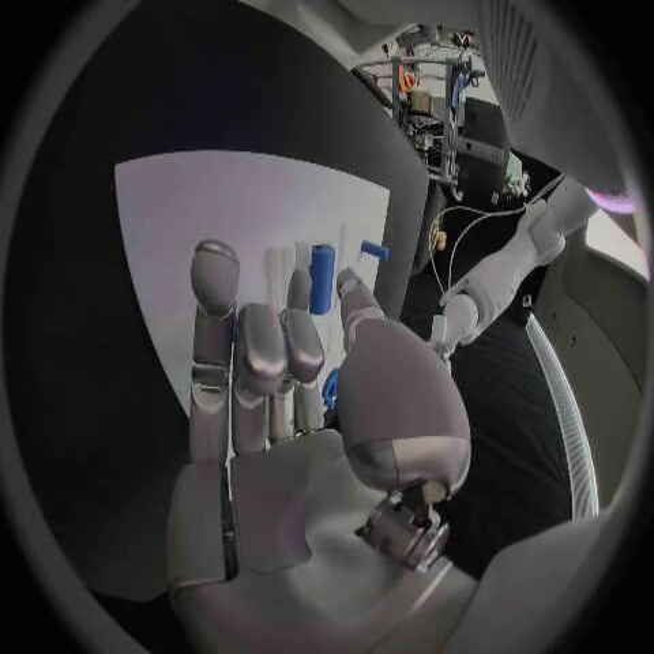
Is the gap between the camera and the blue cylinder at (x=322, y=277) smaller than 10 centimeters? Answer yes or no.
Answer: No.
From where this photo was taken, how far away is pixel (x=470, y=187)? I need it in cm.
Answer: Roughly 86.9 centimeters.
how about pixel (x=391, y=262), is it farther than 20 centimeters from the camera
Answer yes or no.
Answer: Yes.
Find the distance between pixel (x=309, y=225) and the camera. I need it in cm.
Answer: Roughly 18.8 centimeters.
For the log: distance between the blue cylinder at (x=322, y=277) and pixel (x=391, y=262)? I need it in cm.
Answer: Roughly 34.5 centimeters.
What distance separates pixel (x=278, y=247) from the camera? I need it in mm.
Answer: Roughly 167 millimeters.
